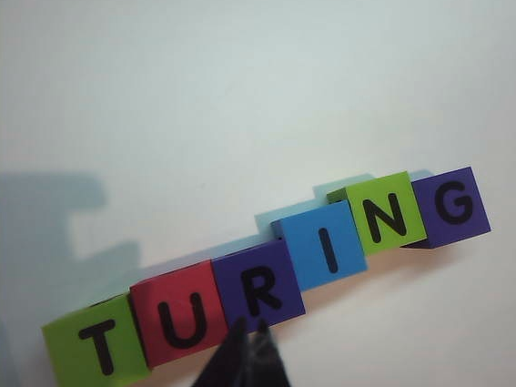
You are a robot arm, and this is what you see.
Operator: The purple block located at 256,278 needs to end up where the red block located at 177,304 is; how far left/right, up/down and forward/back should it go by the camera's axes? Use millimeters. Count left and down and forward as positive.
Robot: [+48, +13, -10]
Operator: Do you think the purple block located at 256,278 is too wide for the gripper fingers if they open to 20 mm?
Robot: Yes
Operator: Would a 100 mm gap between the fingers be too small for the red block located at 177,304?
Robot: No
